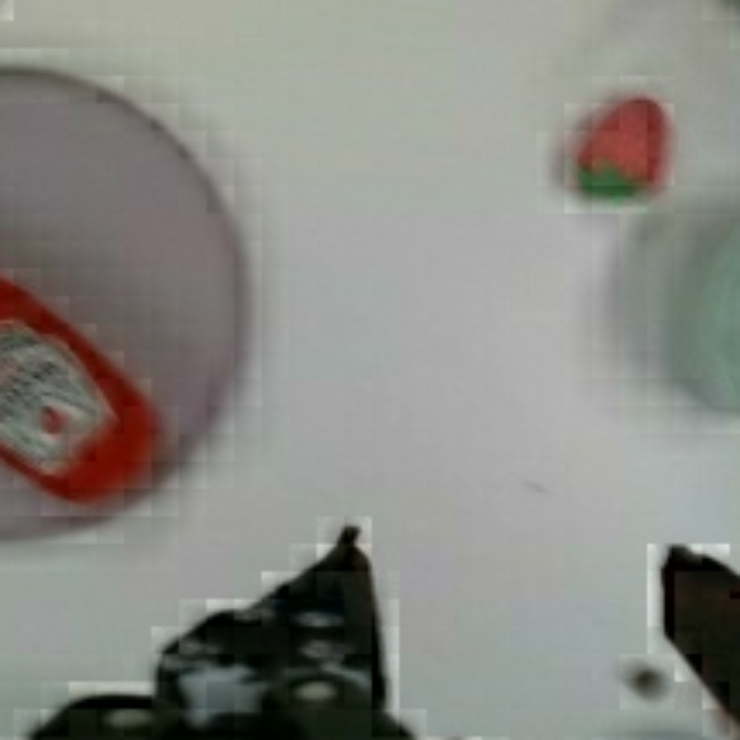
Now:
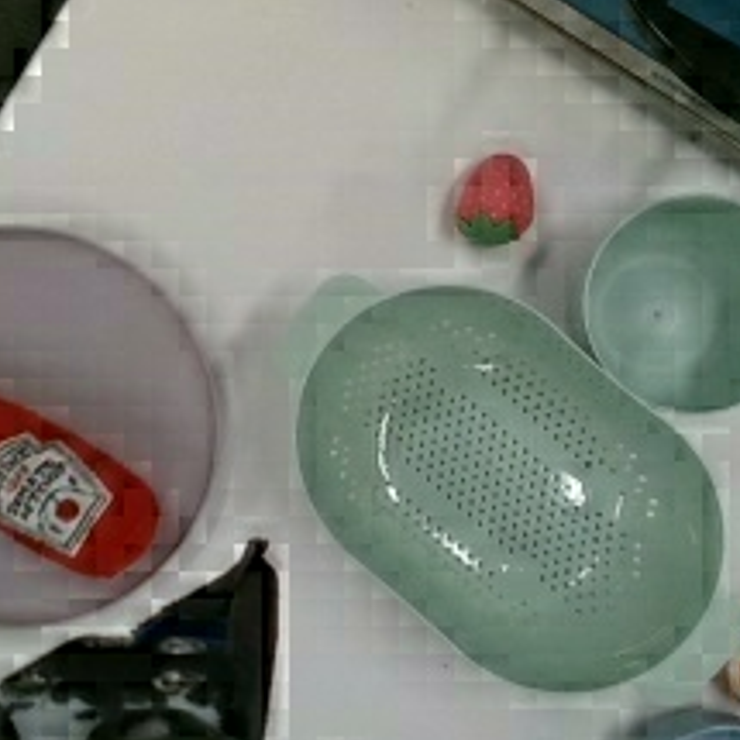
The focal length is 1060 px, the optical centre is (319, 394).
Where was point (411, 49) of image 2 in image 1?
out of view
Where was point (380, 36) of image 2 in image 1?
out of view
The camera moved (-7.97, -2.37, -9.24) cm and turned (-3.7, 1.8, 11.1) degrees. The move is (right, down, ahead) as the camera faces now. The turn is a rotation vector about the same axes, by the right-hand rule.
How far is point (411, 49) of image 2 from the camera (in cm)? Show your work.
Match in image 1: out of view, so can't triangulate
Estimated depth ≈ 52.5 cm
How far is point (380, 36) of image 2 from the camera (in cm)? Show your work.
Match in image 1: out of view, so can't triangulate
Estimated depth ≈ 52.3 cm
